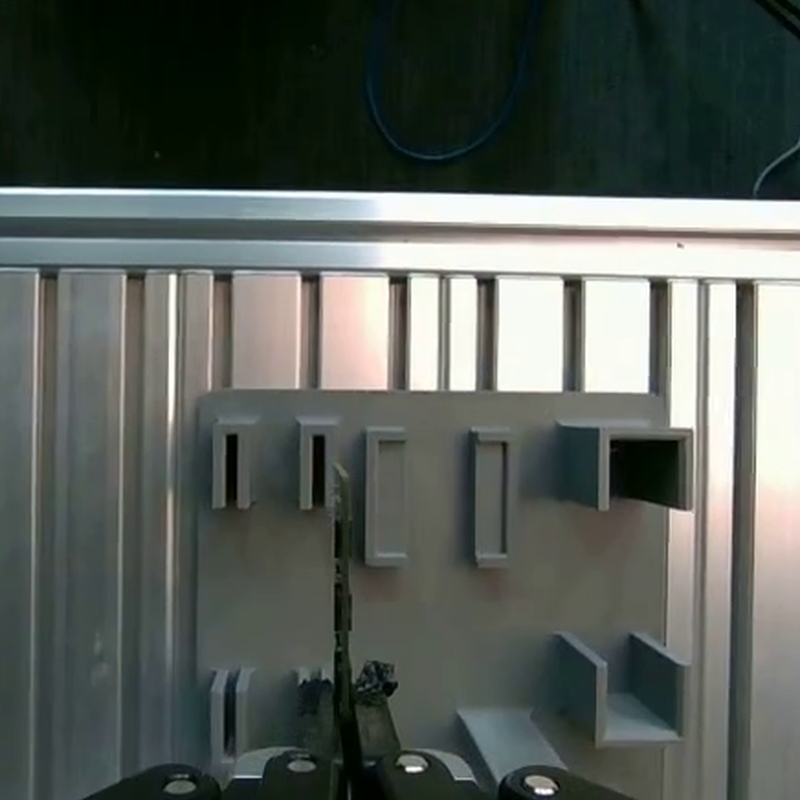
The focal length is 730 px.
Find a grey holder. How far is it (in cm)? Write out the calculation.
Position in the image: (632, 712)
Edges: (553, 690), (685, 690)
Apparent size = 685 - 553 = 132 px
True size: about 5.4 cm
Depth = focal length * true size / apparent size = 730 * 5.4 / 132 = 29.9 cm
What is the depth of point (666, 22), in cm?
112.3
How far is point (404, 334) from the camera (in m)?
0.331
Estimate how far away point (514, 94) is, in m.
1.120
